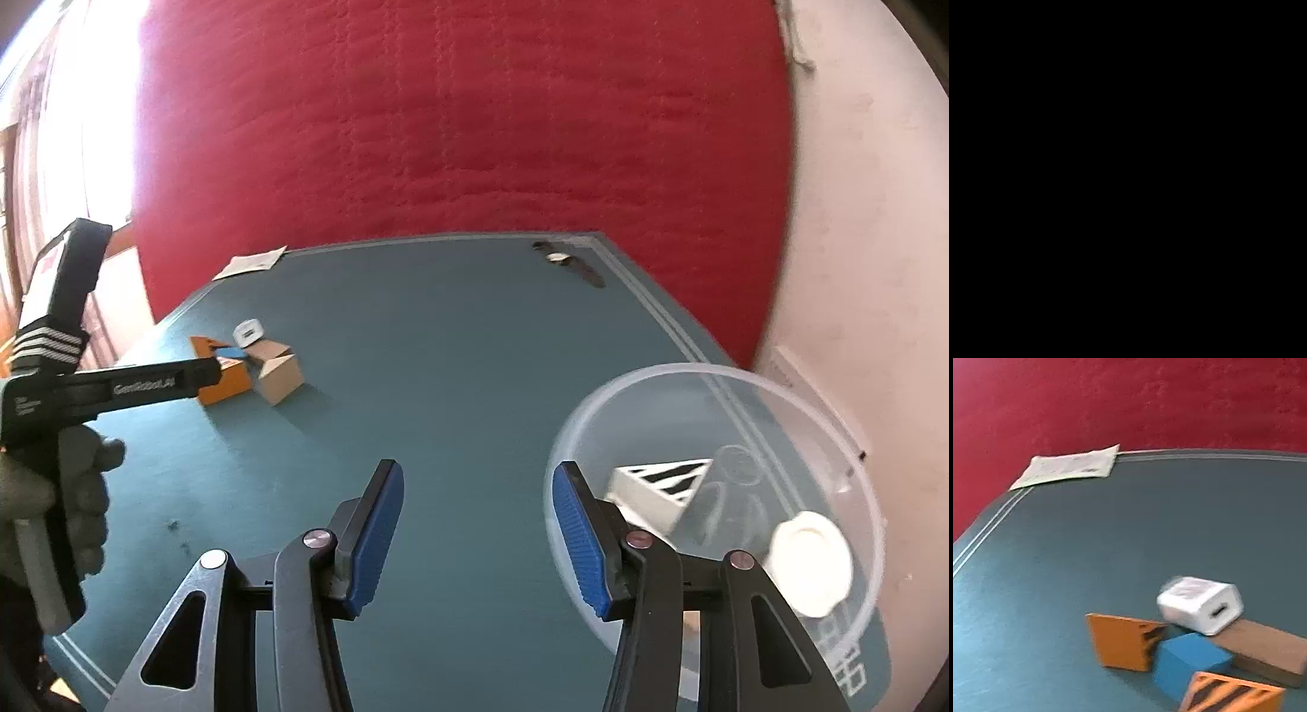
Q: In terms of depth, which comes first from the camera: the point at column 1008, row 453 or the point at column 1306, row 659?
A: The point at column 1306, row 659.
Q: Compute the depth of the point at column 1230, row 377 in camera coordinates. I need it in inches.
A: Around 20.8 inches.
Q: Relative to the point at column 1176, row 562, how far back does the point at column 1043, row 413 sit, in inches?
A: Around 12.6 inches.
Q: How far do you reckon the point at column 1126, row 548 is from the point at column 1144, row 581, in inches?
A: Around 2.2 inches.
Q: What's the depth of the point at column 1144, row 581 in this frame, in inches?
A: Around 11.2 inches.
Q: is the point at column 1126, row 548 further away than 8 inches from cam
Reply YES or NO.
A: YES.
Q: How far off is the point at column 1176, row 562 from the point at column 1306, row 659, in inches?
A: Around 5.6 inches.
